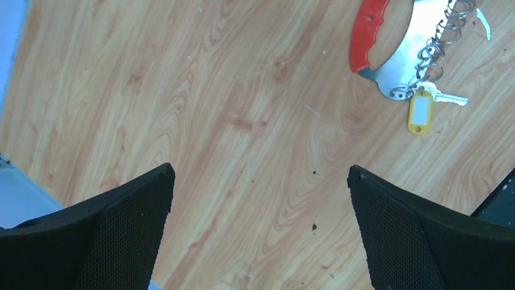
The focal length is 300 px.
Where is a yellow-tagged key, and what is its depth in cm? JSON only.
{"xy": [422, 99], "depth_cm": 32.1}
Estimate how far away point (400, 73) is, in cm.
32.5
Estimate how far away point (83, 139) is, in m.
0.49
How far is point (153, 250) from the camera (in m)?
0.12
